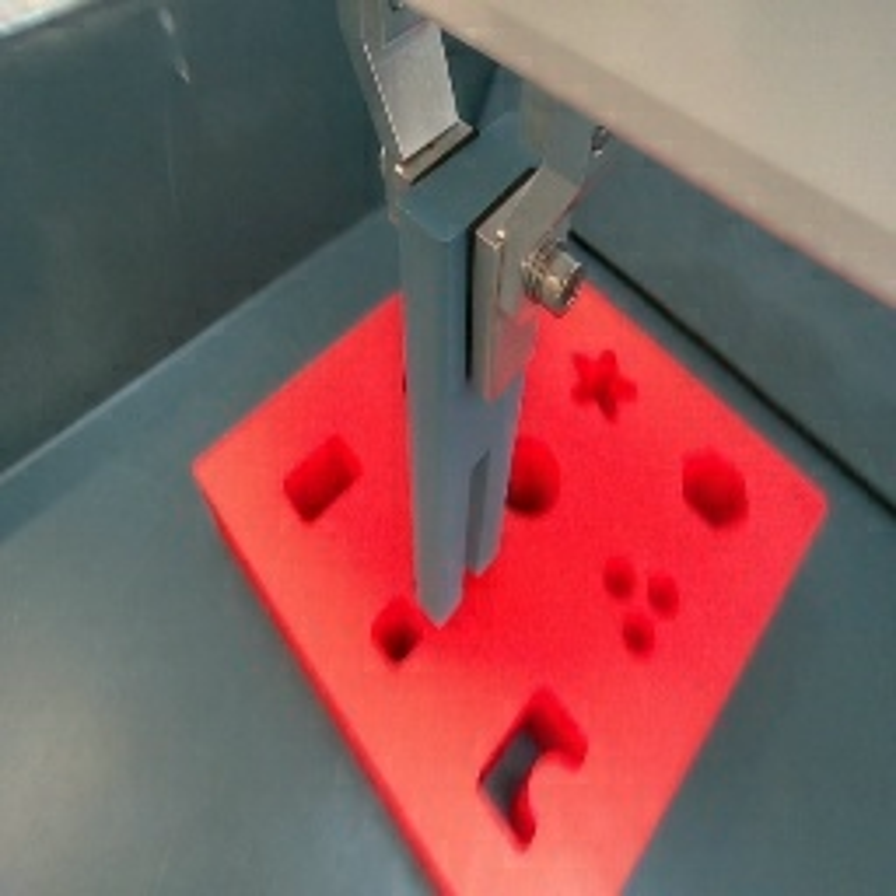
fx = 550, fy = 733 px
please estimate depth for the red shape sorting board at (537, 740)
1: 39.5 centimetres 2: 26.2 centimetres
2
